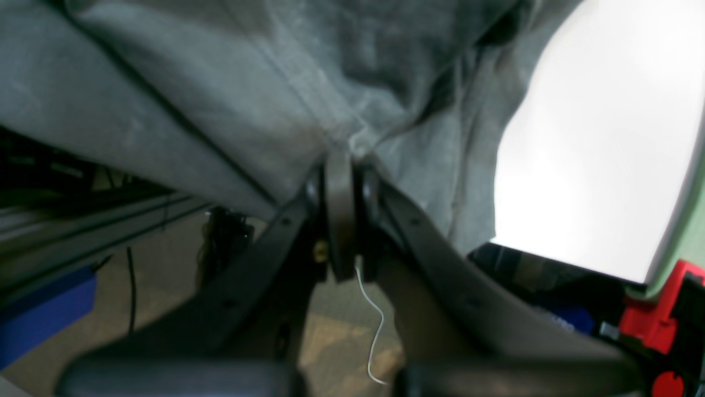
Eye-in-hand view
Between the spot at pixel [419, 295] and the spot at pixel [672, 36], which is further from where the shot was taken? It's the spot at pixel [672, 36].
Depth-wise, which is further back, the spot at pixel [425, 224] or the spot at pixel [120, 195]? It's the spot at pixel [120, 195].
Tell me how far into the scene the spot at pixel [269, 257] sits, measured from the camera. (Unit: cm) Roughly 7.1 cm.
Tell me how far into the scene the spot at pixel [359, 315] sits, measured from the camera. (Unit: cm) Approximately 97.8 cm.
